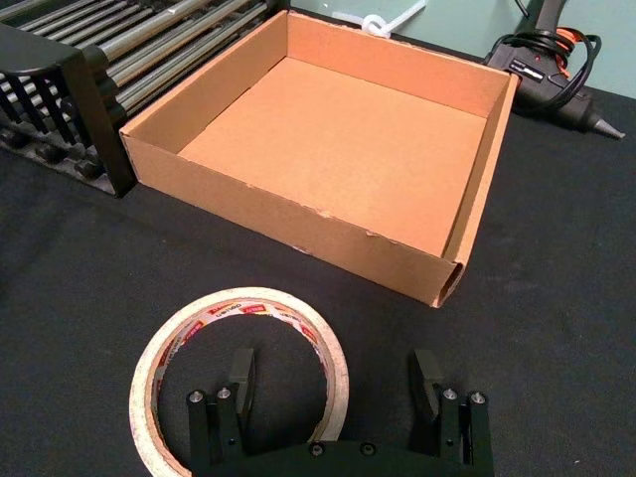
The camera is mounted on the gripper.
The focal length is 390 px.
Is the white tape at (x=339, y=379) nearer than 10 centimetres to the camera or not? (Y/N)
N
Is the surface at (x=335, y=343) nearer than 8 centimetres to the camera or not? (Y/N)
N
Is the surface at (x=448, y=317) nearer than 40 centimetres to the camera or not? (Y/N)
Y
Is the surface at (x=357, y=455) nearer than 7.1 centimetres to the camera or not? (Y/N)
N
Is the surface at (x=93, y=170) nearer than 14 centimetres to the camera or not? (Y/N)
N
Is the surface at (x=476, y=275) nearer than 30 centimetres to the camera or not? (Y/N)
Y
